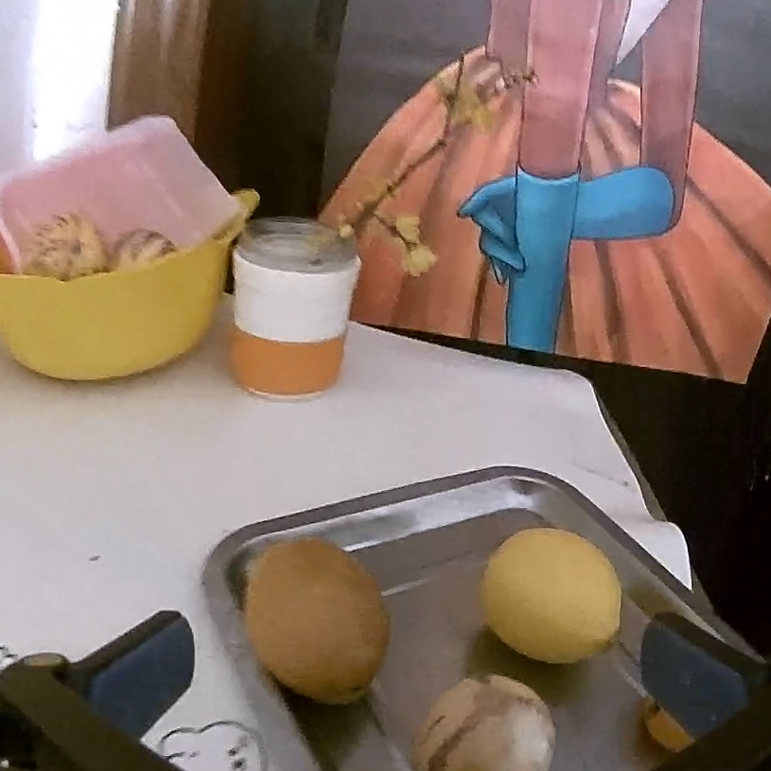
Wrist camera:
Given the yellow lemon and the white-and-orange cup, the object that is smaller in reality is the yellow lemon.
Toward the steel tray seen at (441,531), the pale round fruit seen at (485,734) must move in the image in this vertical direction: up.
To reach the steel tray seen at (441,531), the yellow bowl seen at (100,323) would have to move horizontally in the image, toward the right.
